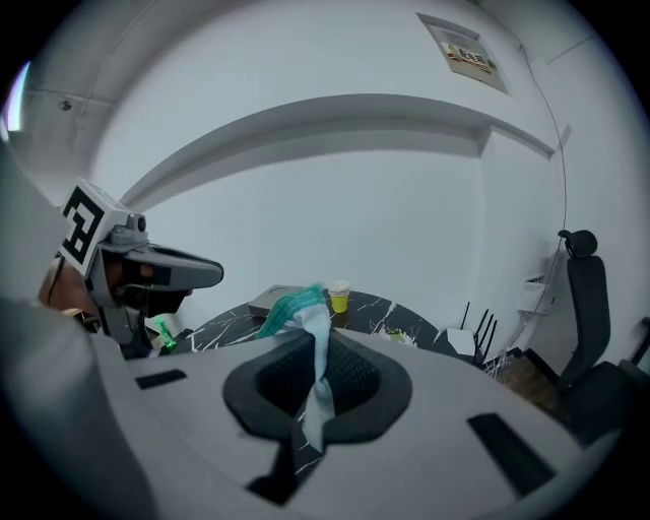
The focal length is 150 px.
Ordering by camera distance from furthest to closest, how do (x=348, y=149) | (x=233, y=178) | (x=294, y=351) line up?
(x=233, y=178), (x=348, y=149), (x=294, y=351)

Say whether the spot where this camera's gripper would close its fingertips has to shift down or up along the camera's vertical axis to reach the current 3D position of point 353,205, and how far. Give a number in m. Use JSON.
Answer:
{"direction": "up", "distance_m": 0.265}

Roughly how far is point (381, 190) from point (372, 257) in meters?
0.290

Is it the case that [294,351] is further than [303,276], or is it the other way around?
[303,276]

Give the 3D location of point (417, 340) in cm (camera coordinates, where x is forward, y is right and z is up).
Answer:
(34.6, 25.0, -22.7)

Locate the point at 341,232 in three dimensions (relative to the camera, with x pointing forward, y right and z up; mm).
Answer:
(648, 72, 105)

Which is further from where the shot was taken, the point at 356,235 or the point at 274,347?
the point at 356,235

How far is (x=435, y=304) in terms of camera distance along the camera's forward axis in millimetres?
685

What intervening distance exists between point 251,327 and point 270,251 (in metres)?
0.358

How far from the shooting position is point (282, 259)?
0.706 meters

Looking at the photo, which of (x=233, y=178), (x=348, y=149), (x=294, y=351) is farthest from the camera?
(x=233, y=178)

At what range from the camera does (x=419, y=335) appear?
1.187ft

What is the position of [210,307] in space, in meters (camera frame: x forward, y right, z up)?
(0.847, -0.751, -0.335)

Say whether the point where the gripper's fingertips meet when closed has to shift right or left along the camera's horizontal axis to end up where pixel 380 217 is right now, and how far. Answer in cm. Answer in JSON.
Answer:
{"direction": "right", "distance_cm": 24.1}

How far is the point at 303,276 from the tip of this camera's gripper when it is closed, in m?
0.619

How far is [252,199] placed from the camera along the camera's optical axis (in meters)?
0.652

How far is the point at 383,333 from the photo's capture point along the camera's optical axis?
0.889 ft

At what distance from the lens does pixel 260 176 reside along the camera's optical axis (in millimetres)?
622

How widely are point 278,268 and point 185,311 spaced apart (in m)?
0.948

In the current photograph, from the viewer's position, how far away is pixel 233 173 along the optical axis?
629 mm

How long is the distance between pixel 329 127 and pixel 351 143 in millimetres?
123

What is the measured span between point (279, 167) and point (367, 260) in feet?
1.862

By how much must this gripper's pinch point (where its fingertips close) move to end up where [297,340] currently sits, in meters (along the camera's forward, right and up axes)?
(-0.022, -0.010, 0.003)

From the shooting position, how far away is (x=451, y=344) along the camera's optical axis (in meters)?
0.301

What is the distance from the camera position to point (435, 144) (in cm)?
50.4

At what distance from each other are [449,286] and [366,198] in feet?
2.023

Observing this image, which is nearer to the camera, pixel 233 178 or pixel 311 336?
pixel 311 336
